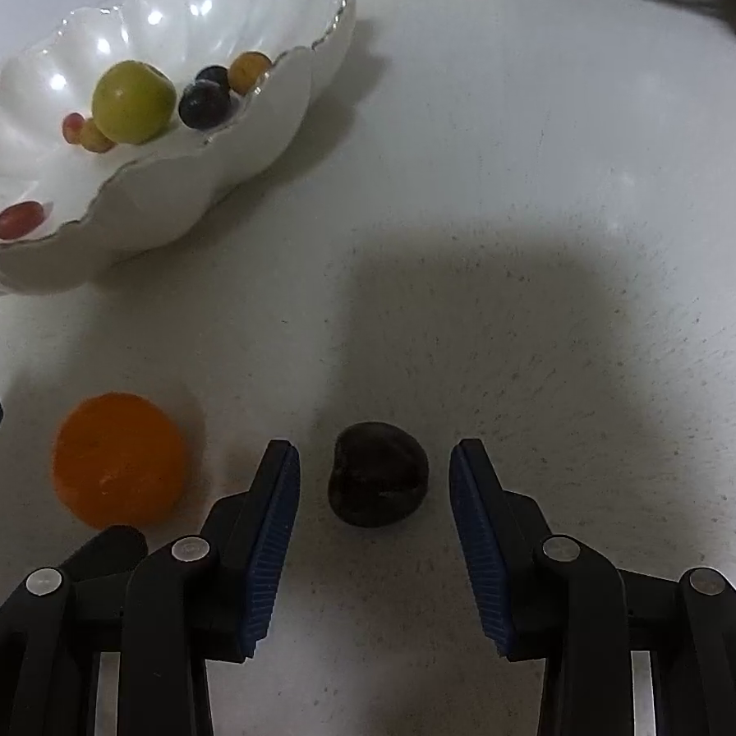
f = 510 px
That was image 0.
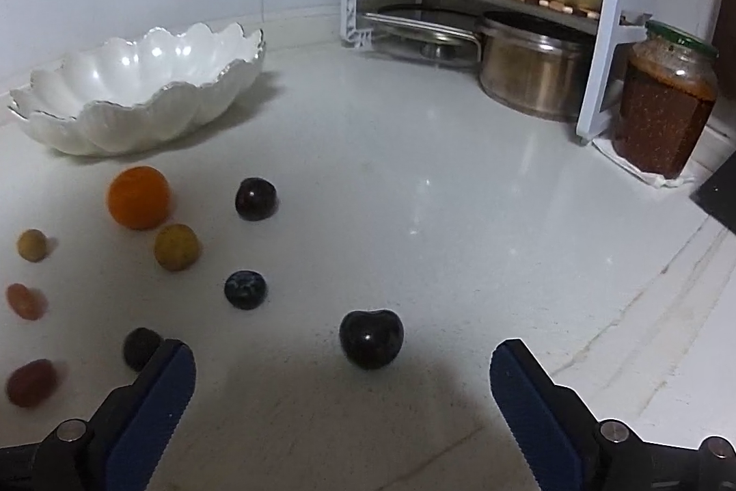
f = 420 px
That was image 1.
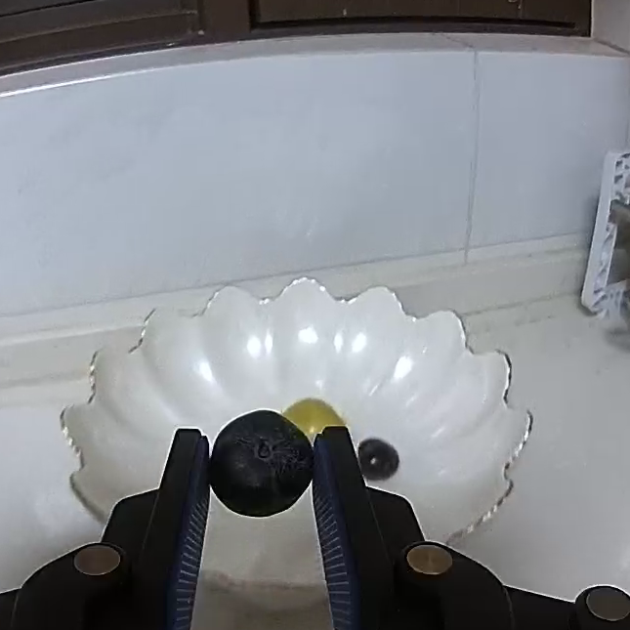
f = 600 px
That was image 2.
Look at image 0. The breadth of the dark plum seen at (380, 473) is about 25mm.
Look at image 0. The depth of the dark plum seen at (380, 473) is 124mm.
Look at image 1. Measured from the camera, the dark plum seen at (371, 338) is 180mm away.
